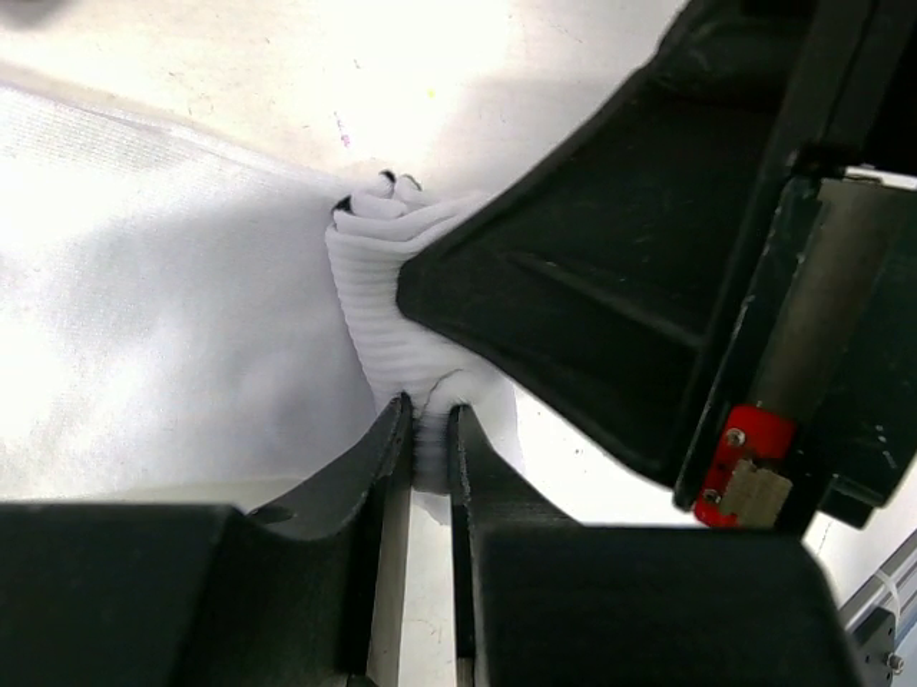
Does the white fabric at [176, 351] lie left or right of the jaws?
left
what depth is the white fabric at [176, 351] at
Round it.
about 14 cm
